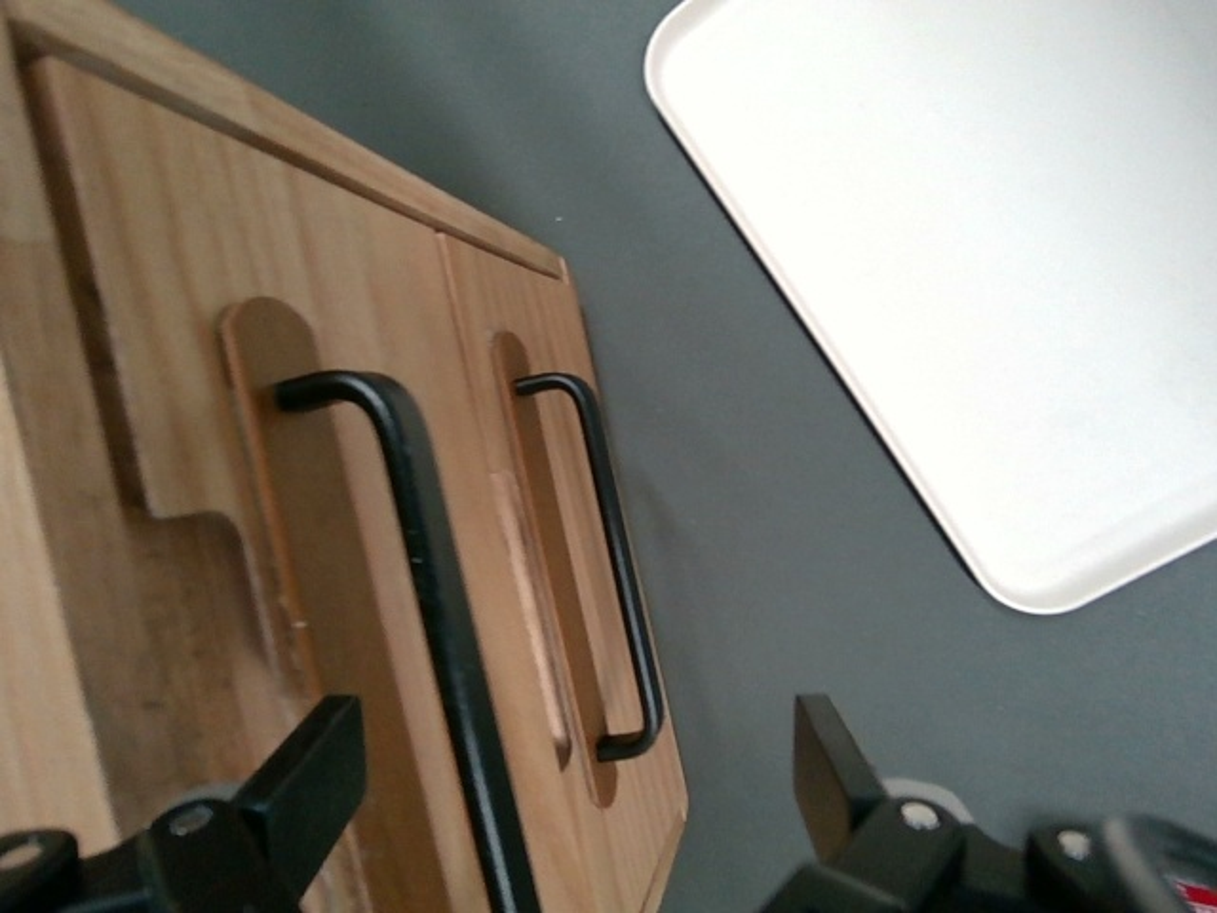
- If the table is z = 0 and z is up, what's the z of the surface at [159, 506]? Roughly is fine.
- 31 cm
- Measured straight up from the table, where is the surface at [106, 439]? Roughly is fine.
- 32 cm
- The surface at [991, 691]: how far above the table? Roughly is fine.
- 0 cm
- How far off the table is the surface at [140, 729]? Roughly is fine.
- 33 cm
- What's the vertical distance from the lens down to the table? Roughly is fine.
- 42 cm
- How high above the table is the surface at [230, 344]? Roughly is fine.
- 29 cm
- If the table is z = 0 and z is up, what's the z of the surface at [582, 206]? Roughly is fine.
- 0 cm
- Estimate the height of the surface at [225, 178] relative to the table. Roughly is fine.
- 28 cm
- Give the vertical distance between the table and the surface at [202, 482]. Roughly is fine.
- 30 cm
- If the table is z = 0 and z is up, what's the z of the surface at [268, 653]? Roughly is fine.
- 30 cm
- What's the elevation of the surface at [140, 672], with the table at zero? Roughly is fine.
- 32 cm
